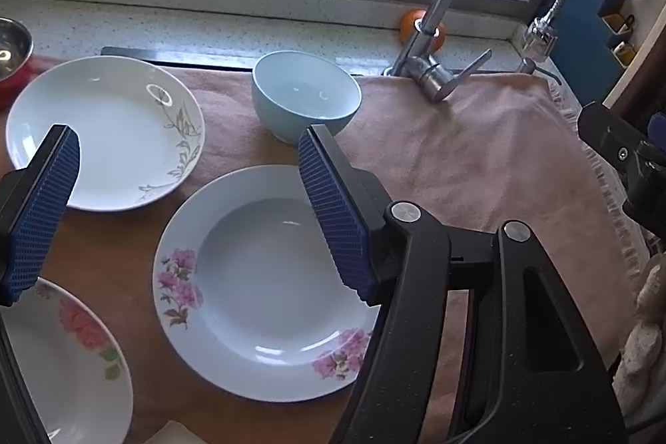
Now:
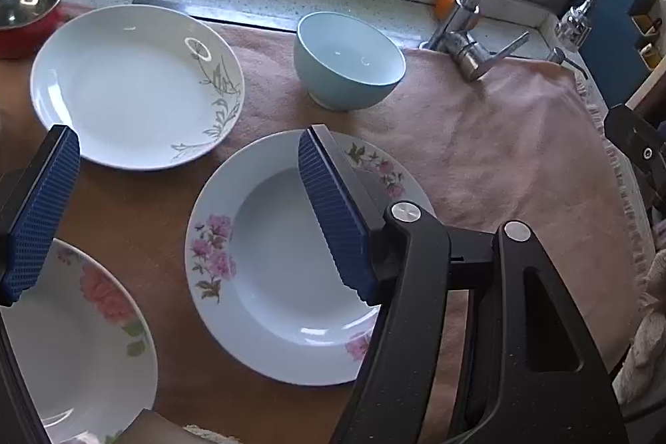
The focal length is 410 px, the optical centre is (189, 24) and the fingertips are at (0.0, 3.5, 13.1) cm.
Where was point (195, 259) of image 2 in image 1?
[162, 290]
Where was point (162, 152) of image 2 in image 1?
[130, 194]
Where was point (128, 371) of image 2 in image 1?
[106, 393]
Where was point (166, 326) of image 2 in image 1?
[138, 352]
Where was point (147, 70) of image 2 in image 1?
[113, 117]
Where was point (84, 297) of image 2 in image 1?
[63, 328]
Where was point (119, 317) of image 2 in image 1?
[96, 344]
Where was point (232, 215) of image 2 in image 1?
[196, 249]
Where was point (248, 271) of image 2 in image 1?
[214, 300]
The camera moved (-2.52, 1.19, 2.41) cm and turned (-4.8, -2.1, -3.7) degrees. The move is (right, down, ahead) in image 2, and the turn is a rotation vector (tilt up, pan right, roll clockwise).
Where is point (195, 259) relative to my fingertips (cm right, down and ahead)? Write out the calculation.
Same point in image 1: (162, 290)
Lens distortion: too large to triangulate
Estimated depth ~ 23.6 cm
Right of the camera ~ 0.4 cm
Down from the camera ~ 15.3 cm
Offset = (right, down, depth) - fingertips = (0.4, 15.3, 23.6) - (0.0, 3.5, 13.1) = (0.4, 11.8, 10.5) cm
Is that point where the fingertips would close? no
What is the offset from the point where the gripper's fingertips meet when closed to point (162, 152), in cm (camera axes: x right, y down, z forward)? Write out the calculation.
Same point in image 1: (130, 194)
Lens distortion: too large to triangulate
Estimated depth ~ 31.1 cm
Right of the camera ~ -2.1 cm
Down from the camera ~ 10.1 cm
Offset = (right, down, depth) - fingertips = (-2.1, 10.1, 31.1) - (0.0, 3.5, 13.1) = (-2.1, 6.6, 18.0) cm
Is that point where the fingertips would close? no
